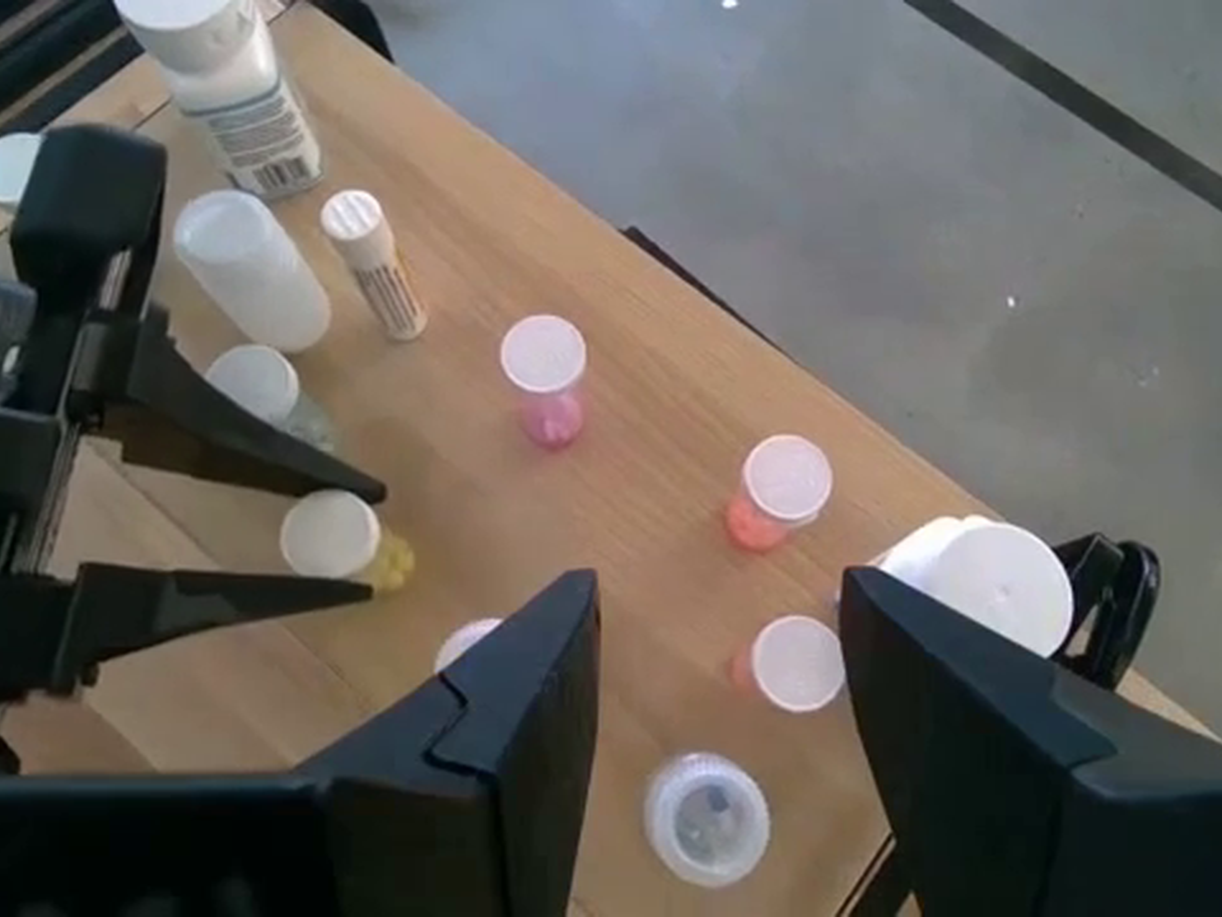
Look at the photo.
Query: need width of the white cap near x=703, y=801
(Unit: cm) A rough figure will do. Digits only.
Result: 3
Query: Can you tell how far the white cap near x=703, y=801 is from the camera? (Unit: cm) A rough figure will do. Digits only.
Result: 22
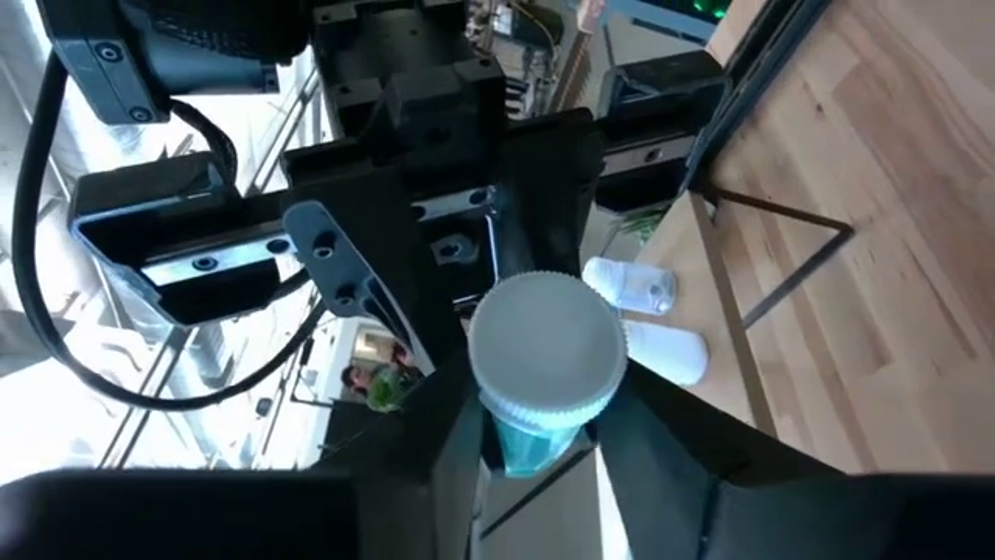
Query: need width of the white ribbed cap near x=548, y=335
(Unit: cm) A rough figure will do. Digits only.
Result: 3
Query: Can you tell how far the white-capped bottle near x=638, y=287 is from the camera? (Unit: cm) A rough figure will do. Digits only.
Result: 36
